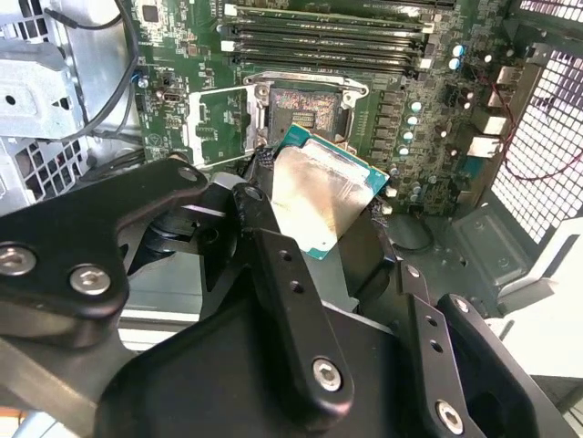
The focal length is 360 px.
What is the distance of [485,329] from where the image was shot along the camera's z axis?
0.338 ft

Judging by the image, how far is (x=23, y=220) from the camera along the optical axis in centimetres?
6.4

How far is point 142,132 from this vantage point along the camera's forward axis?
1.056 ft

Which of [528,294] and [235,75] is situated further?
[235,75]

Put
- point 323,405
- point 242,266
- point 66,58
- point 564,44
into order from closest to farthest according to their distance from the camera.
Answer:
point 323,405, point 242,266, point 564,44, point 66,58

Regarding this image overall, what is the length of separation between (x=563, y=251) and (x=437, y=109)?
147mm

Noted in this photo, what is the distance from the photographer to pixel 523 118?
10.53 inches

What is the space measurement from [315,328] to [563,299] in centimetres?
23.8

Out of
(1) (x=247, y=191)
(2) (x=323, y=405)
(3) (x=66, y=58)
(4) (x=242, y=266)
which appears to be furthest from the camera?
(3) (x=66, y=58)

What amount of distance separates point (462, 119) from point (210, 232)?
27.8cm

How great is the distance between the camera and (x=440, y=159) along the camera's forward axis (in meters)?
0.331

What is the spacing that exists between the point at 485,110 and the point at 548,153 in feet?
0.216

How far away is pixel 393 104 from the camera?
0.299 metres

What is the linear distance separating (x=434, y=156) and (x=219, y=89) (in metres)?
0.200

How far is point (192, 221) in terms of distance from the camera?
10.3 centimetres

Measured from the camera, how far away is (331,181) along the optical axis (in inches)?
5.56

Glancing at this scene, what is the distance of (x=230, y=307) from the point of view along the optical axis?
76mm

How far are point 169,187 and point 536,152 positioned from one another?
0.856 feet

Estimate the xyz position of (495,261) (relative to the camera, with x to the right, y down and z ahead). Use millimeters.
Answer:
(151, 32, 263)

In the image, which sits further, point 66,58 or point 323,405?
point 66,58

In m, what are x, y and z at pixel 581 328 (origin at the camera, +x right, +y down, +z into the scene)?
(0.201, 0.076, 0.246)

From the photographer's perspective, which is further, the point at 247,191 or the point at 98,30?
the point at 98,30

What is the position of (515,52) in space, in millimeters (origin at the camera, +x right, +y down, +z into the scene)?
(172, -126, 273)
